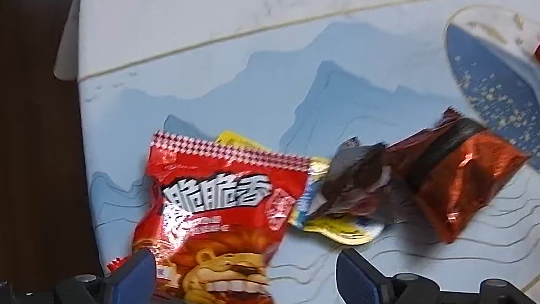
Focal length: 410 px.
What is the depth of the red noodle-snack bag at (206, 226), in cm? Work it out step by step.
Actual size ≈ 7.7 cm
Endpoints: (146, 214), (282, 241)
Apparent size = √((282 − 146)² + (241 − 214)²) = 139 px
Depth = focal length × actual size / apparent size = 410 × 7.7 / 139 = 22.7 cm
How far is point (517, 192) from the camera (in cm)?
27.3
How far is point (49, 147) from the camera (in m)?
1.14
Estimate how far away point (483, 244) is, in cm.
25.0
